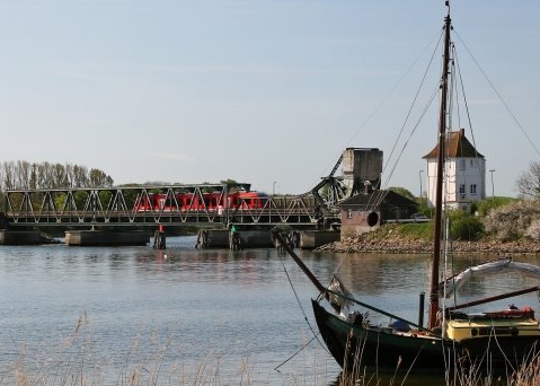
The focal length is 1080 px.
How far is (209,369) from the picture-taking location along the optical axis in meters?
27.2

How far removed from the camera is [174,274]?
71890mm

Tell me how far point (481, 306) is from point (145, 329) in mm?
15401

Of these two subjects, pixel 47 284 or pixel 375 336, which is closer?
pixel 375 336

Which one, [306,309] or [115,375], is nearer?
[115,375]

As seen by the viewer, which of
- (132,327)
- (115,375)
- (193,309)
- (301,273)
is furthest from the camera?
(301,273)

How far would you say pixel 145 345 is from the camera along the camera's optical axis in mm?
32256

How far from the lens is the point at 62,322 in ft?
135

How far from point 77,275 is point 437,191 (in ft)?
144

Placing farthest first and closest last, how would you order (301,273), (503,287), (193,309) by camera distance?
(301,273) → (503,287) → (193,309)

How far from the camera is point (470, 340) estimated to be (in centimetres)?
2668

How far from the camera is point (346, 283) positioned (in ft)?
202

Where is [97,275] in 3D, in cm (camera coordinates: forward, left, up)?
(7145, 1122, -541)

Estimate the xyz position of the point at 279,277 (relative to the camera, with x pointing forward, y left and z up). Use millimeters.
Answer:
(67884, -571, -5265)

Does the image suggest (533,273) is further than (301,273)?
No

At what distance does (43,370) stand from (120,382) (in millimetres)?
1838

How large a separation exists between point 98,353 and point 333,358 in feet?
21.7

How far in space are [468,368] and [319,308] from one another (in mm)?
4169

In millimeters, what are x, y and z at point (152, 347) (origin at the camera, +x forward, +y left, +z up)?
(31802, 3405, -4486)

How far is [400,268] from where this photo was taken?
77218 mm

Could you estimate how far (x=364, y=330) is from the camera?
2695cm

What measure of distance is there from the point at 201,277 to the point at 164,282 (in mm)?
5785

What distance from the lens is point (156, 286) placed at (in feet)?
201
